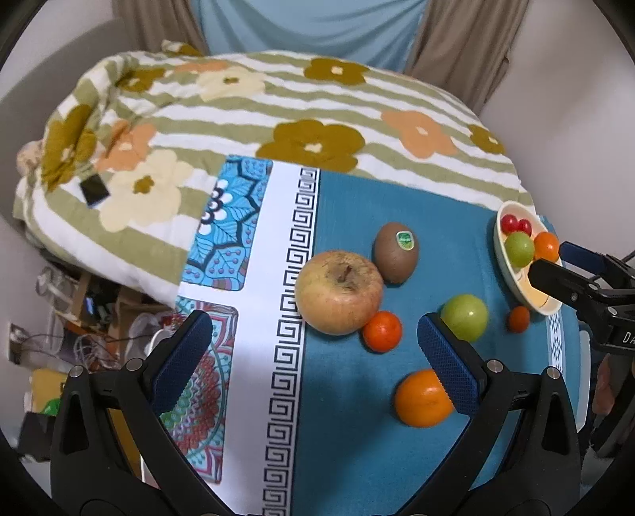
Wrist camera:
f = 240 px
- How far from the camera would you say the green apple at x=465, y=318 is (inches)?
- It's 7.7 inches away.
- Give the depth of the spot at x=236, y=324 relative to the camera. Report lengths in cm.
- Around 21.1 centimeters.
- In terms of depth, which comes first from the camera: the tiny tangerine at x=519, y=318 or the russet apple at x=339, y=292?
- Going with the russet apple.
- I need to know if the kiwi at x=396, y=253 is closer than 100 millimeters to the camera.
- nope
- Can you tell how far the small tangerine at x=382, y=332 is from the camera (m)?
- Roughly 0.197 meters from the viewpoint.
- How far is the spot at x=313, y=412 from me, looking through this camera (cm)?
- The spot at x=313, y=412 sits about 18.2 centimeters away.
